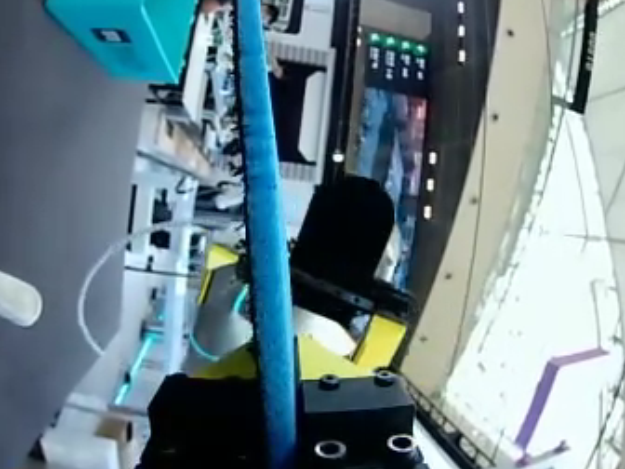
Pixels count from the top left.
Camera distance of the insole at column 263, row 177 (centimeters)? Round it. Roughly 6 centimeters.
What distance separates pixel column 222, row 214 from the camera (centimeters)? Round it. It's 352 centimeters away.
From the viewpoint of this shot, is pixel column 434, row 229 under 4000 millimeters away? No
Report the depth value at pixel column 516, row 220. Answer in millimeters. I'd estimate 5495 millimeters.
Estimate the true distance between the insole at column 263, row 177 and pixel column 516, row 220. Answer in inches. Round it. They're about 247 inches apart.
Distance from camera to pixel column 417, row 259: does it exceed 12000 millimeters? No
